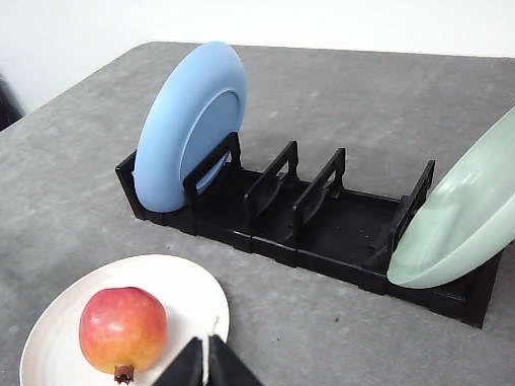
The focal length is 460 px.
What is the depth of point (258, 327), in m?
0.428
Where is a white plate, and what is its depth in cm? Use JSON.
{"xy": [64, 375], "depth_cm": 42.6}
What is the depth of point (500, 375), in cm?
34.5
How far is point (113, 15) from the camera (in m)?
1.093
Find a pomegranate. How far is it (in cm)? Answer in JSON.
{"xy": [122, 329], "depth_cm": 37.7}
